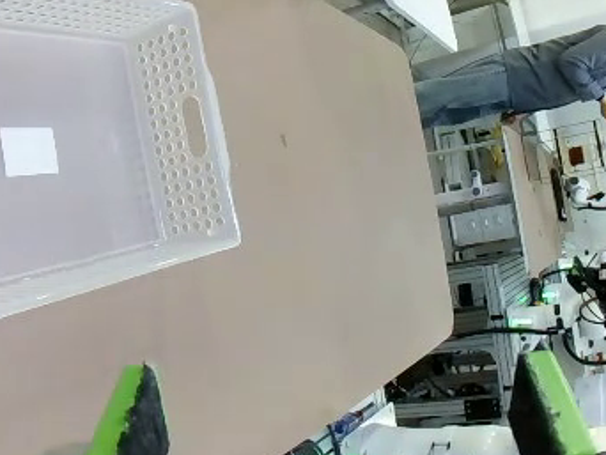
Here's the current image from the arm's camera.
Question: What's the length of the vector from the basket located at [183, 137] to the spot at [123, 161] in millimetres? Leave out the unit.
Answer: 56

Question: Does the spot at [436, 321] lie farther from the camera than the basket located at [183, 137]?
Answer: Yes

Question: Depth to the spot at [511, 22], please. Use millimetres. Leave out the unit.
Answer: 3891

Question: Which is more close to camera, the spot at [123, 161] or the spot at [238, 261]?
Answer: spot at [123, 161]

Question: The spot at [511, 22] to the spot at [139, 130], how far in millimetres? Leave out the unit.
Answer: 3871

